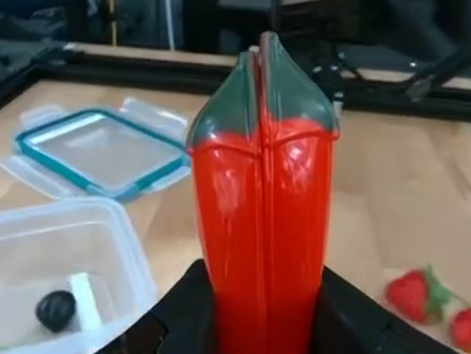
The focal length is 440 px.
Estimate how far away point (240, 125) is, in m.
0.079
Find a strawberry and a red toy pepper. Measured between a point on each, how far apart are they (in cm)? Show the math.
Strawberry: at (418, 295), depth ≈ 28.7 cm
Red toy pepper: at (262, 133), depth ≈ 7.8 cm
Gap across the image ≈ 14.3 cm
Depth gap = 28.7 − 7.8 = 20.9 cm
Total distance = √(gap across the image² + depth gap²) = √(14.3² + 20.9²) = 25.3 cm
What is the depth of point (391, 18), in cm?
26.9
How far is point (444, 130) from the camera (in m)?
0.548
